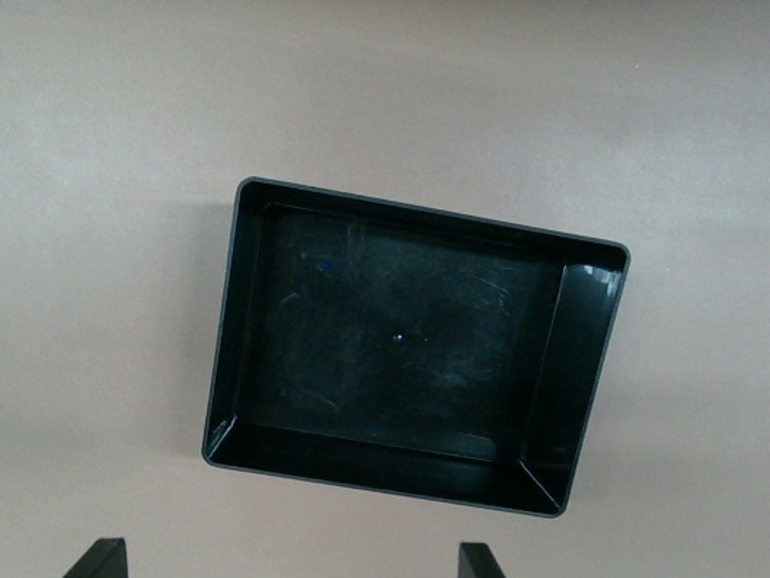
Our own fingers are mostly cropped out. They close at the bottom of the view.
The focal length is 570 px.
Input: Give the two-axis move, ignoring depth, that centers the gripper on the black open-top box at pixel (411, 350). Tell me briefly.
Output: About 0.090 m to the right and 0.014 m up.
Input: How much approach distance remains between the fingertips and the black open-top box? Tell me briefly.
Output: I'd say 0.406 m.
